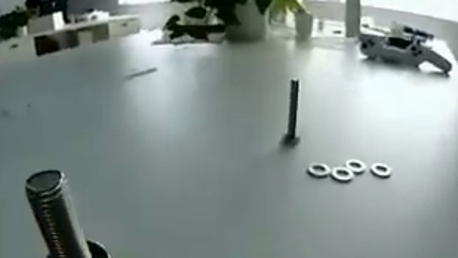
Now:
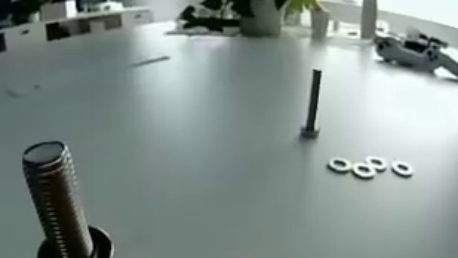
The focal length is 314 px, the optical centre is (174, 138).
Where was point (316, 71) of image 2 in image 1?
[293, 82]
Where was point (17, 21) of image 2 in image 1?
[5, 35]
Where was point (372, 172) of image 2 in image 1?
[351, 175]
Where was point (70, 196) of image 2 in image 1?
[69, 216]
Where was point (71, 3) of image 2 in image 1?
[58, 15]
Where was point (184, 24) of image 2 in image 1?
[170, 34]
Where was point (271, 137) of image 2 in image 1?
[256, 145]
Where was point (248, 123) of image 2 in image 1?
[234, 133]
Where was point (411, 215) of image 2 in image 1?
[392, 214]
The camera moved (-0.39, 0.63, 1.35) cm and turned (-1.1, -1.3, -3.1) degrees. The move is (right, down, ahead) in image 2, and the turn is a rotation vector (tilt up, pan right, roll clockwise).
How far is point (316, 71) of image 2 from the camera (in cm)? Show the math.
Match in image 1: (293, 82)
Lens distortion: too large to triangulate
Depth ~ 23.5 cm
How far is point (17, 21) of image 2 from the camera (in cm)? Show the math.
Match in image 1: (5, 35)
Lens distortion: too large to triangulate
Depth ~ 296.8 cm
